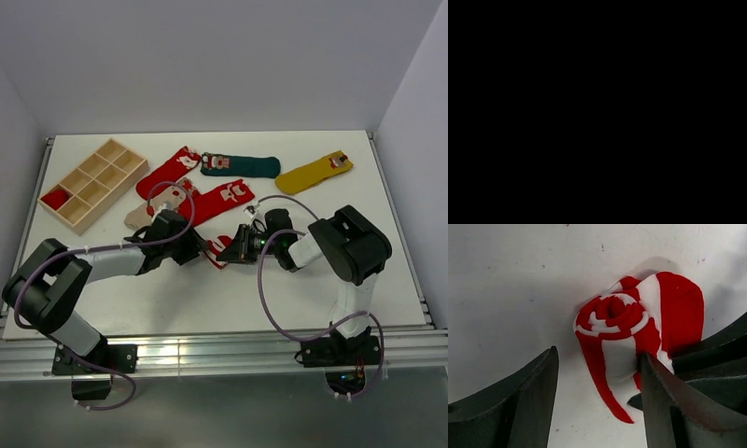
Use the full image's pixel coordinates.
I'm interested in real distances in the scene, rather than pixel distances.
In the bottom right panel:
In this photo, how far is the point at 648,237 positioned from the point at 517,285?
0.277ft

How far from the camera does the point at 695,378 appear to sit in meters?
0.178

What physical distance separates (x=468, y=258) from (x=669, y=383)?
9.1 centimetres

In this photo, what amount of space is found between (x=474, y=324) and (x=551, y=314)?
0.038 meters

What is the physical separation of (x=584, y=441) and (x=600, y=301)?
0.111 metres

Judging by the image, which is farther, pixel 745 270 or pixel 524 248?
pixel 745 270

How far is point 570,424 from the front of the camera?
0.199 meters

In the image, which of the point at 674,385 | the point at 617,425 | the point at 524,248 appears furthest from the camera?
the point at 617,425

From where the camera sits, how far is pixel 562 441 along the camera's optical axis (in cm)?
20.1

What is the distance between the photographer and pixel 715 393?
0.180 meters

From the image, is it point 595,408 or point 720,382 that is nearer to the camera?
point 720,382

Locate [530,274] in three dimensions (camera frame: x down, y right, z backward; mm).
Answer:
(-28, -31, -138)

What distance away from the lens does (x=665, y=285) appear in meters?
0.183

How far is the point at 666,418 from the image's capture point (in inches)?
3.27

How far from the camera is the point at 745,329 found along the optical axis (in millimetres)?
196

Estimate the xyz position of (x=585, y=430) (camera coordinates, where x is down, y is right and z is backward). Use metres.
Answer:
(0.067, -0.008, -0.212)

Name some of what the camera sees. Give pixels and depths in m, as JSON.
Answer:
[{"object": "rolled red-and-white striped fabric sock", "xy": [627, 329], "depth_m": 0.147}]

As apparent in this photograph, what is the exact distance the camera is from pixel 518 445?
0.091 metres
